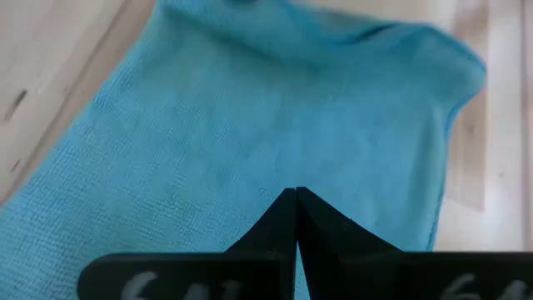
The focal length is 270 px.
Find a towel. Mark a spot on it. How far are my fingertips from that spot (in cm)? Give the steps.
Where the fingertips would meet: pixel (293, 200), depth ~ 11.0 cm
Towel: pixel (267, 96), depth ~ 15.2 cm
Ahead = object depth - fingertip depth = 15.2 - 11.0 = 4.2 cm
Right of the fingertips ~ -1.1 cm
Down from the fingertips ~ -5.1 cm
Straight-line distance = sqrt(ahead**2 + right**2 + down**2) = sqrt(4.2**2 + (-1.1)**2 + (-5.1)**2) = 6.7 cm
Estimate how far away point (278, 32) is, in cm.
15.2
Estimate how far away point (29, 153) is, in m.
0.12
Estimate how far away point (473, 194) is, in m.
0.18
